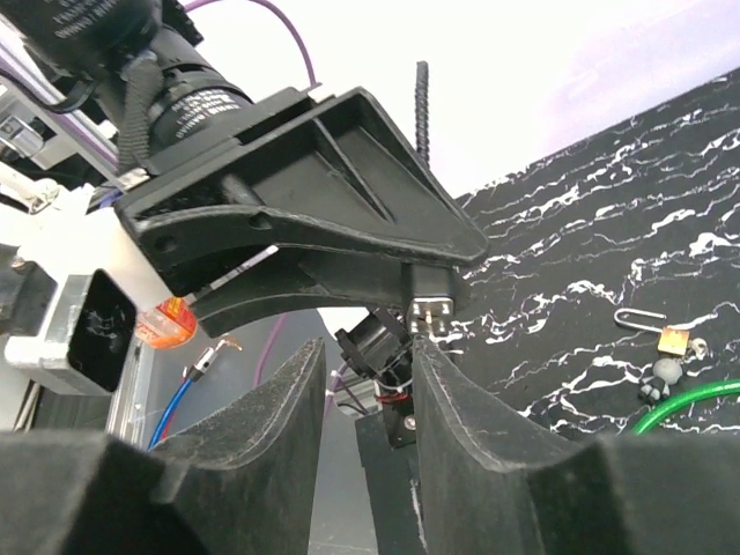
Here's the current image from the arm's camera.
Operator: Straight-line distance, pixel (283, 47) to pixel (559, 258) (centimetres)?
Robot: 46 centimetres
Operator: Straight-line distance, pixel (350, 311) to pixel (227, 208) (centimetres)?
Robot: 41 centimetres
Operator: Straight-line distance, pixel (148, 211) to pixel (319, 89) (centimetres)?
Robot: 8 centimetres
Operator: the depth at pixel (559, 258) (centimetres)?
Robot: 67 centimetres
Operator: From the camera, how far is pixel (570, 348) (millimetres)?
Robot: 587 millimetres
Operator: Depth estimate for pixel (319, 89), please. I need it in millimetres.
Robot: 200 millimetres
